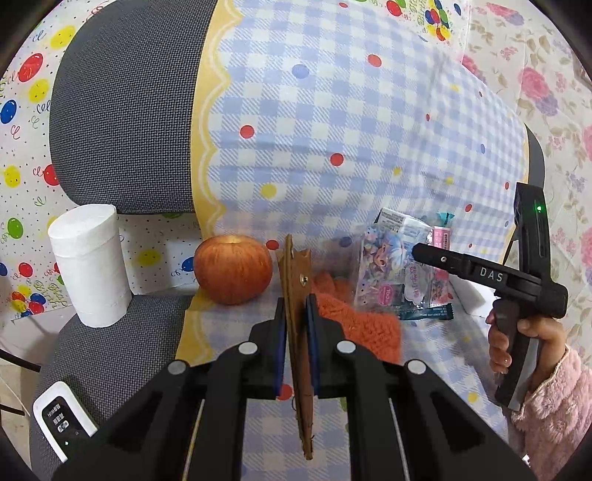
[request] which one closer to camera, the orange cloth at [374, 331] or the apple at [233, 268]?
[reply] The orange cloth.
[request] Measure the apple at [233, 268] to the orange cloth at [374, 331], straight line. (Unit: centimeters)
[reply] 13.7 cm.
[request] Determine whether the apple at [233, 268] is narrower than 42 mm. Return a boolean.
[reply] False
